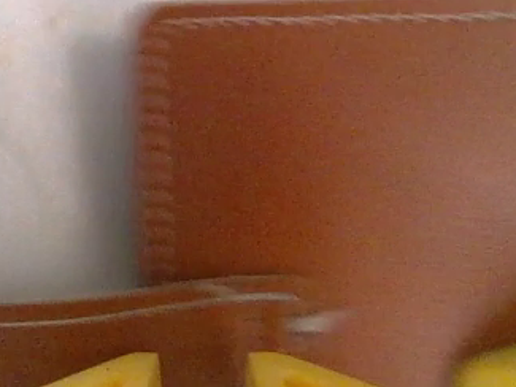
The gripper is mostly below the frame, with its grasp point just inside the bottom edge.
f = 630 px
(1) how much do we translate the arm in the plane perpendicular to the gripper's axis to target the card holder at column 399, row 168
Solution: The move is 0.028 metres to the right and 0.031 metres up.
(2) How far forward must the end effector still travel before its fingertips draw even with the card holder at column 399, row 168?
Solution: I'd say 0.010 metres.
